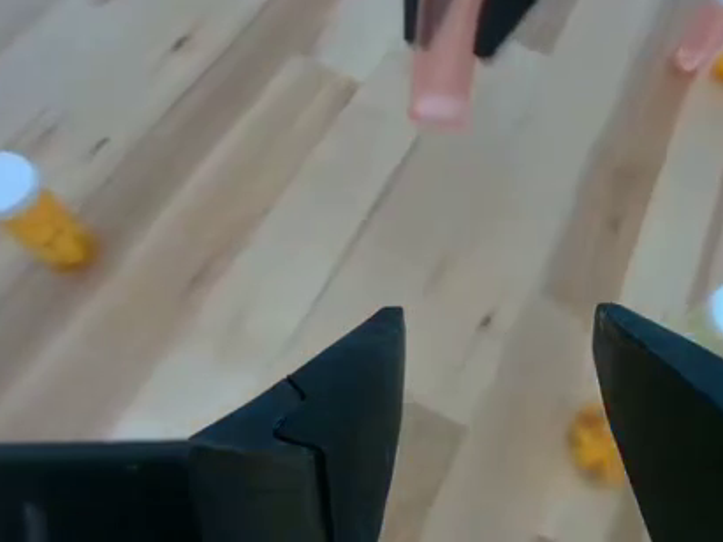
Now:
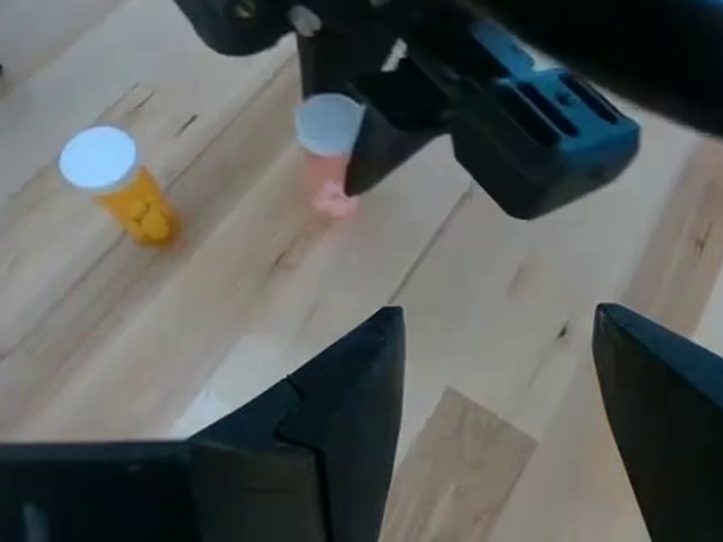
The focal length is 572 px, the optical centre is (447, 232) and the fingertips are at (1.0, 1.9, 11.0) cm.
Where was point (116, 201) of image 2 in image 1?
[21, 227]
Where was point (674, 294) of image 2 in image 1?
[593, 273]
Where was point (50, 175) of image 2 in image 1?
out of view
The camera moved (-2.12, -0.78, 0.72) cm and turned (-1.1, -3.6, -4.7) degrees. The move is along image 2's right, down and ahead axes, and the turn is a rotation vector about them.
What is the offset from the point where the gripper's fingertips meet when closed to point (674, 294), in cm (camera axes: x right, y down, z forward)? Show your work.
Match in image 1: (593, 273)
Lens distortion: small
With the camera's turn undone = (593, 273) rotated by (1.1, 3.6, 4.7) degrees = (628, 276)
Disparity in x = 628 - 674 = -46 px
Pixels from centre = 628 - 447 = 181 px
Depth = (focal length * move right - pixels from centre * move ahead) / disparity = (572 * (-2.12) - 181 * 0.72) / (-46) = (-1212.64 - 130.32) / (-46) = -1342.96 / (-46) = 29.2 cm
Right of the camera = (x - centre x) * depth / focal length = (674 - 447) * 29.2 / 572 = 11.6 cm
Down from the camera = (y - centre y) * depth / focal length = (294 - 232) * 29.2 / 572 = 3.2 cm
Offset = (right, down, depth) - fingertips = (11.6, 3.2, 29.2) - (1.0, 1.9, 11.0) = (10.6, 1.3, 18.2) cm
Between the fingers? no
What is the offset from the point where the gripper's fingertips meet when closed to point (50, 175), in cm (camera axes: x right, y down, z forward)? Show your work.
Match in image 1: out of view, so can't triangulate
Depth ≈ 27.0 cm
Right of the camera ≈ -19.0 cm
Down from the camera ≈ -2.8 cm
Offset = (right, down, depth) - fingertips = (-19.0, -2.8, 27.0) - (1.0, 1.9, 11.0) = (-20.0, -4.7, 16.0) cm
Between the fingers? no
